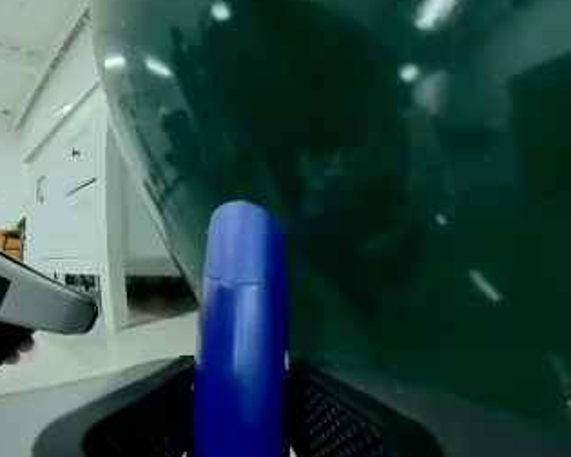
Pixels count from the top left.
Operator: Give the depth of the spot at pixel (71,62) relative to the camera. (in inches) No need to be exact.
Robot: Approximately 80 inches.
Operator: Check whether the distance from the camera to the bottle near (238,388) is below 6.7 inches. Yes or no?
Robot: Yes.
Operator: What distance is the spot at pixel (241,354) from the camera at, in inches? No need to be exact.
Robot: Approximately 3 inches.
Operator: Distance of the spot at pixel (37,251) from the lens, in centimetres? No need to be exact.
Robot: Approximately 94 centimetres.
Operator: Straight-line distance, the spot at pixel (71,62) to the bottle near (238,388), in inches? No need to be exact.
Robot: Approximately 134 inches.
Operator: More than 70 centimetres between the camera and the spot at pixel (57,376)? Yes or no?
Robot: No.
